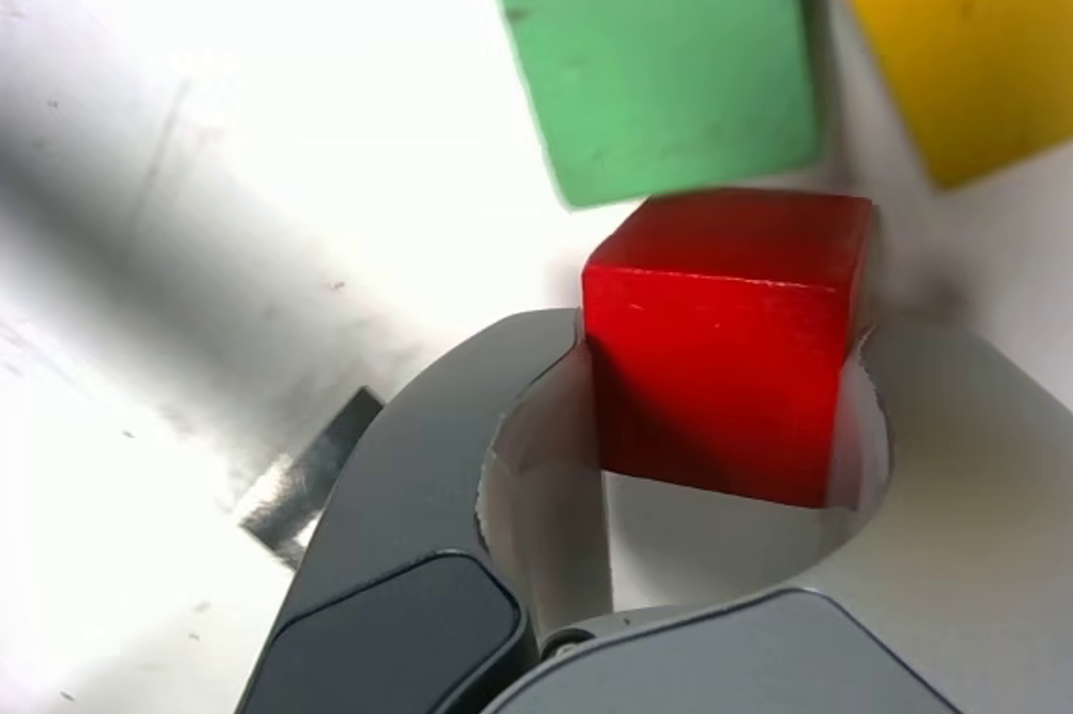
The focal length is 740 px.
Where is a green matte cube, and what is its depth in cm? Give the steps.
Location: (662, 46)
Opposite edges: (522, 71), (810, 58)
Span in pixels = √((810 - 522)² + (71 - 58)²) = 288 px
Actual span ≈ 4.0 cm
Distance from the camera = focal length × actual span / span in pixels = 740 × 4.0 / 288 = 10.3 cm
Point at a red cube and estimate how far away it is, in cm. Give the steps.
Location: (720, 295)
Opposite edges: (585, 311), (844, 354)
Span in pixels = √((844 - 585)² + (354 - 311)²) = 263 px
Actual span ≈ 3.9 cm
Distance from the camera = focal length × actual span / span in pixels = 740 × 3.9 / 263 = 11.0 cm
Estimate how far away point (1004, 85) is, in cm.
8.8
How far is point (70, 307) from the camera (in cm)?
24.1
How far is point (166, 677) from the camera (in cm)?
38.1
